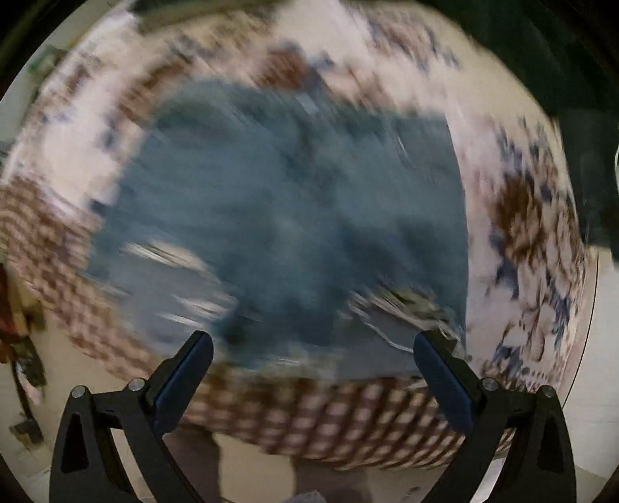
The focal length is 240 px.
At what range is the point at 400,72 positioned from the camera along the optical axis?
1.063 feet

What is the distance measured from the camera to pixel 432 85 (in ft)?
1.049

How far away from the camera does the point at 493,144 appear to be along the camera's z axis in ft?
1.001

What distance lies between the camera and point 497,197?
0.961 feet

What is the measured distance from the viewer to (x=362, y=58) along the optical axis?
0.327 meters

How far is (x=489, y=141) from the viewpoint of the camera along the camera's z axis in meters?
0.305

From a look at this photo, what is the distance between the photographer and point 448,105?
0.311m

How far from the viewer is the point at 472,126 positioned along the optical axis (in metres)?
0.307

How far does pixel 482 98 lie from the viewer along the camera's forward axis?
0.322 metres
